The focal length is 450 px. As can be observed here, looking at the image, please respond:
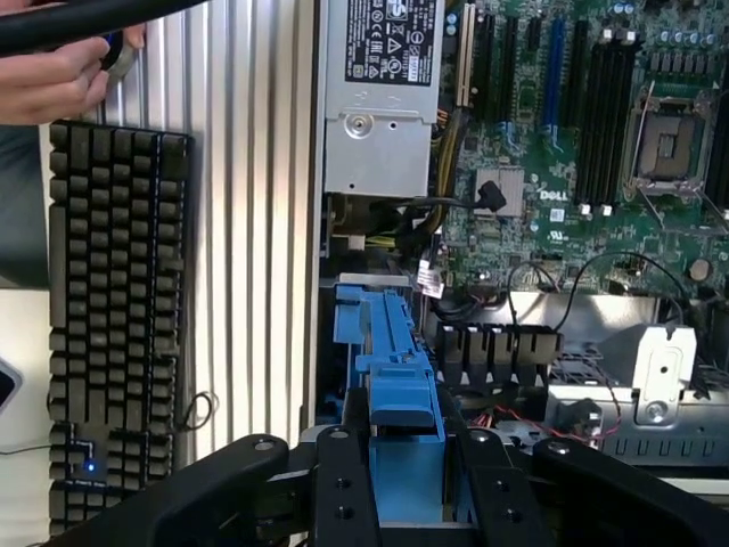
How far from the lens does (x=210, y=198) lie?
0.440 metres

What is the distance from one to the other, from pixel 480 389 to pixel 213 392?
28.0 cm

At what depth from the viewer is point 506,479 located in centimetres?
8.8

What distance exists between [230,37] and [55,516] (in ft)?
1.685

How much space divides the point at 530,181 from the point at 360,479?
1.280 feet

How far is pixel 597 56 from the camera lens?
39.7 cm

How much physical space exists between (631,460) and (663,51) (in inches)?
14.33

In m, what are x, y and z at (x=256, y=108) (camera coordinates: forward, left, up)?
(0.424, 0.102, 0.161)

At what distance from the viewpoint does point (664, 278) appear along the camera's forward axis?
43.8 centimetres

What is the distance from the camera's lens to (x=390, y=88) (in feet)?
0.859

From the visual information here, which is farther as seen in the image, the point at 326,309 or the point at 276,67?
the point at 276,67

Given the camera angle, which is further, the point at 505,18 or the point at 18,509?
the point at 18,509

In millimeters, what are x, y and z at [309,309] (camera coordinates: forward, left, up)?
(283, 34, -19)

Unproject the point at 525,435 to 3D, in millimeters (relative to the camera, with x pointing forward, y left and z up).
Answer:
(375, -136, -132)

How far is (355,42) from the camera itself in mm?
257

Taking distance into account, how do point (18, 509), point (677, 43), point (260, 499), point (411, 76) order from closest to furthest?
point (260, 499)
point (411, 76)
point (677, 43)
point (18, 509)

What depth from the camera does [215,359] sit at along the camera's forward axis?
470 millimetres

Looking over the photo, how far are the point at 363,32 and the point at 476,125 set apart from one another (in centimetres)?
18.7

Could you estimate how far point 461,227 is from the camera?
0.428 metres

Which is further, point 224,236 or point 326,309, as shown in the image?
point 224,236

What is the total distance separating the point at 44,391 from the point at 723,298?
2.648ft

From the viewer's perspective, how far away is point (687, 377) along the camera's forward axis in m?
0.370

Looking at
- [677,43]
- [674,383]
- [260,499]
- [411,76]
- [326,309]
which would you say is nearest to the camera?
[260,499]
